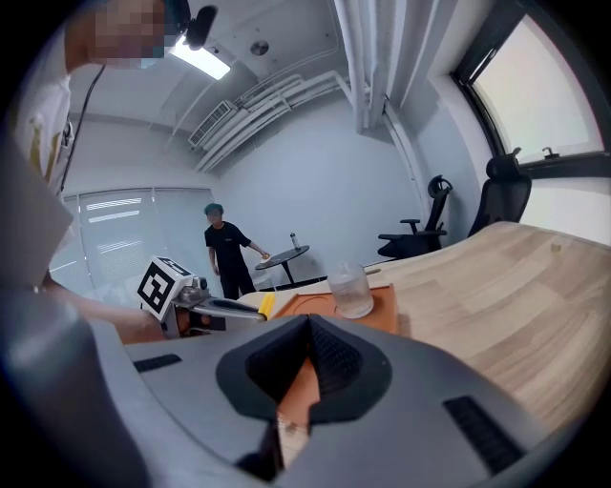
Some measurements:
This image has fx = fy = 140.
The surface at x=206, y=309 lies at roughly 0.16 m from the camera.
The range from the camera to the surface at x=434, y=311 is 0.22 m.
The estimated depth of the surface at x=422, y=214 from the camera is 1.38 m.
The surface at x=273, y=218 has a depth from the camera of 2.36 m.
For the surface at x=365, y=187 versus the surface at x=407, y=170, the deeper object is the surface at x=365, y=187.
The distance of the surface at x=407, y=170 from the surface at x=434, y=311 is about 1.75 m.
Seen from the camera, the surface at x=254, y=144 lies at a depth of 2.22 m.
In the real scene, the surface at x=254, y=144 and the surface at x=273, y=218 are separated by 1.43 m, point to point.
